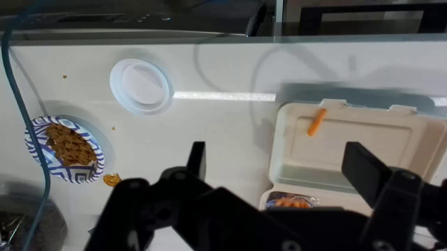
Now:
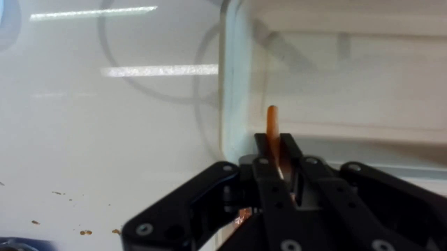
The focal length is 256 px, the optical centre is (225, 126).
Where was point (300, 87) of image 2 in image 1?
[312, 143]
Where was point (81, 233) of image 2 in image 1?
hidden
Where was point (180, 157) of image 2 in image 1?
[240, 175]
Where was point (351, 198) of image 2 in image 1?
on the gripper
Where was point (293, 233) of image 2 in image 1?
on the gripper
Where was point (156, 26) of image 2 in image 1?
[239, 110]
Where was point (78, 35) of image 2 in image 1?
[198, 111]
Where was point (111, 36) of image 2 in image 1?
[215, 113]
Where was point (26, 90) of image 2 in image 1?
[162, 134]
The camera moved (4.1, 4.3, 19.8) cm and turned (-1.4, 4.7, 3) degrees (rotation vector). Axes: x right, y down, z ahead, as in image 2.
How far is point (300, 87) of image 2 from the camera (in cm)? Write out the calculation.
Same point in image 1: (312, 143)
Lens distortion: small
Without the rotation = (312, 143) rotated by (1.4, -4.7, -3) degrees = (290, 132)
Disparity in y = 132 - 87 = 45 px
Pixels from centre = 132 - 126 = 6 px
Depth = (focal length * move down - pixels from centre * move ahead) / disparity = (256 * 4.3 - 6 * 19.8) / 45 = (1100.8 - 118.8) / 45 = 982 / 45 = 21.8 cm
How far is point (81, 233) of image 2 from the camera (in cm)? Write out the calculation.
Same point in image 1: hidden, so can't triangulate
Depth ~ 36.0 cm
